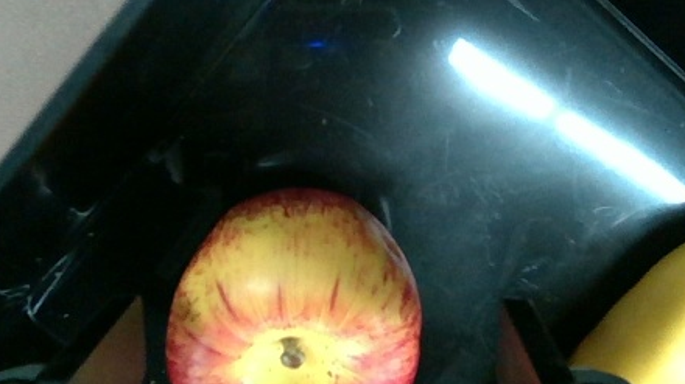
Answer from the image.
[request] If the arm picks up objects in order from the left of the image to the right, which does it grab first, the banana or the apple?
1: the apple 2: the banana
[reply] 1
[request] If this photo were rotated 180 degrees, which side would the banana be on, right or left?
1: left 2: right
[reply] 1
